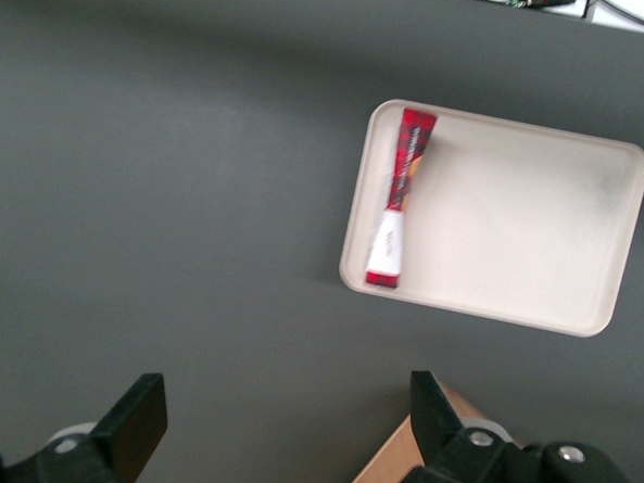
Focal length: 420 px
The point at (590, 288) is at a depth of 58 centimetres.
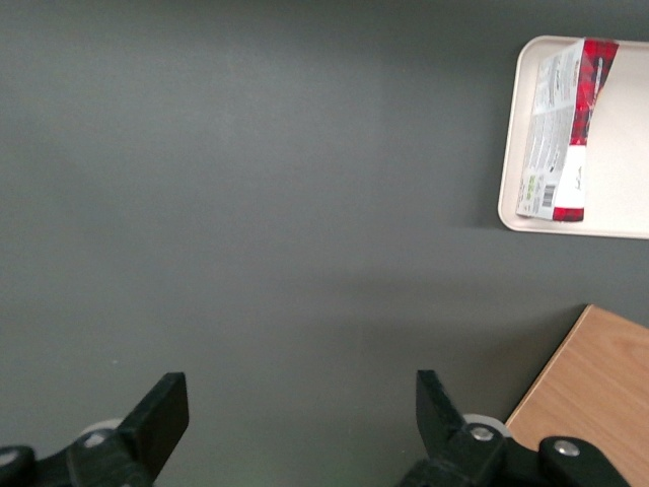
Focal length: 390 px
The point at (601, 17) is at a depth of 53 centimetres.
